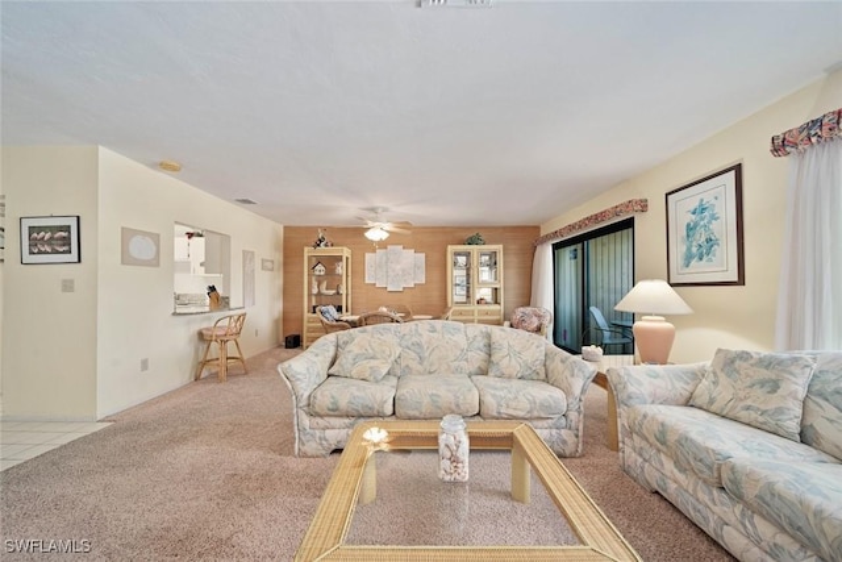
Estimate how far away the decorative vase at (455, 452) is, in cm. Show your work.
Opposite edges: (453, 414), (453, 482)
Physical span ~ 31.2 cm
Span in pixels = 482 - 414 = 68 px
Focal length ~ 340 px
Depth = focal length * physical span / span in pixels = 340 * 31.2 / 68 = 156.0 cm
